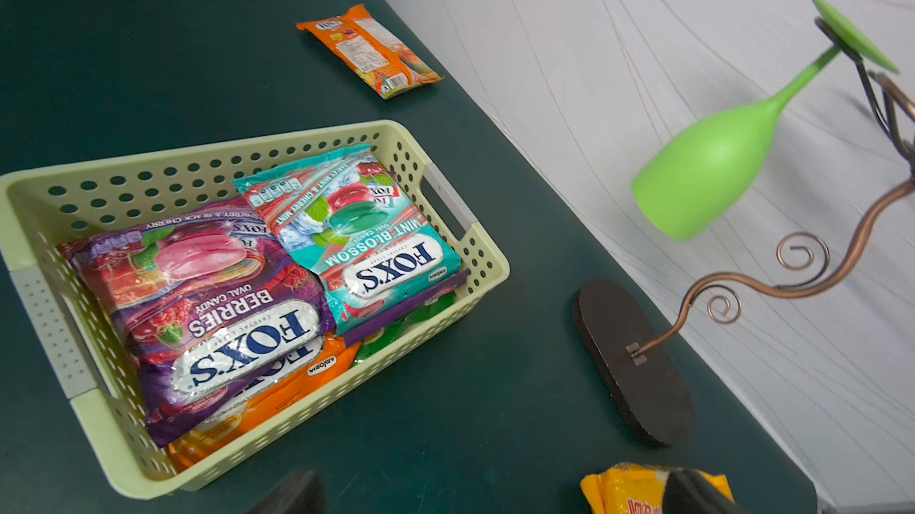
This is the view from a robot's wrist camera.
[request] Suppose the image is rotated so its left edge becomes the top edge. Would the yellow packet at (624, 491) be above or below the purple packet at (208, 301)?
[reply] below
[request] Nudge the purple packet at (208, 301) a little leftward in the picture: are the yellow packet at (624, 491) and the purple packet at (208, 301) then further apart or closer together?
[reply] further apart
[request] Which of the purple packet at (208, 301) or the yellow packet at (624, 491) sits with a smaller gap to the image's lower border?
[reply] the yellow packet
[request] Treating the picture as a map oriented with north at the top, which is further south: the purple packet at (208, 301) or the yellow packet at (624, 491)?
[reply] the yellow packet
